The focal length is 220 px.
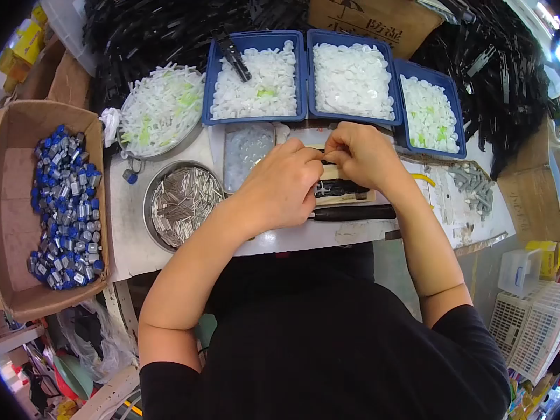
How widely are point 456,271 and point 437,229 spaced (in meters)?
0.086

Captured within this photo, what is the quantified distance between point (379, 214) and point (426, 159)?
136mm

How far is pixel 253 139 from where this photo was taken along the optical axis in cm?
31.9

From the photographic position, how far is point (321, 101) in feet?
0.882

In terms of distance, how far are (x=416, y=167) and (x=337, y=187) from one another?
16.7cm

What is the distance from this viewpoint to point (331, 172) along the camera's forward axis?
0.972 feet

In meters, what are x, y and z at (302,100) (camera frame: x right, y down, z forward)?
(0.029, -0.151, 0.269)

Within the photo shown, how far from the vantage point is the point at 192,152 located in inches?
12.65

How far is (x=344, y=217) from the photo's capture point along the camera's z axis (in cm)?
30.6

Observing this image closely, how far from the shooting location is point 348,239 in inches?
12.25

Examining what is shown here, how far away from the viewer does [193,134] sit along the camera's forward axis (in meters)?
0.303

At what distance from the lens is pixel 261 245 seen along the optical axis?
1.005ft

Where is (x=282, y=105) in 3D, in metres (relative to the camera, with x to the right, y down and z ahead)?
(0.002, -0.150, 0.284)

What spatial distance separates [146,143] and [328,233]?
320mm

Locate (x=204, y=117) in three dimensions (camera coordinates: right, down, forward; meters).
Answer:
(-0.106, -0.128, 0.268)

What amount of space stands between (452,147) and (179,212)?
0.469 m

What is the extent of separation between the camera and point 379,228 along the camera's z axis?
0.311 m
